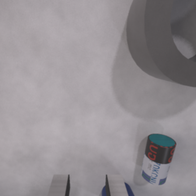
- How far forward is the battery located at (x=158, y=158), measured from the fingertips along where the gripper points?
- ~7.6 cm
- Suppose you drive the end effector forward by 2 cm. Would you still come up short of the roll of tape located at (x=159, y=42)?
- Yes
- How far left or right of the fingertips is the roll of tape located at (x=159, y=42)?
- 5.6 cm right
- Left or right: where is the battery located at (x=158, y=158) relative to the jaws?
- Right
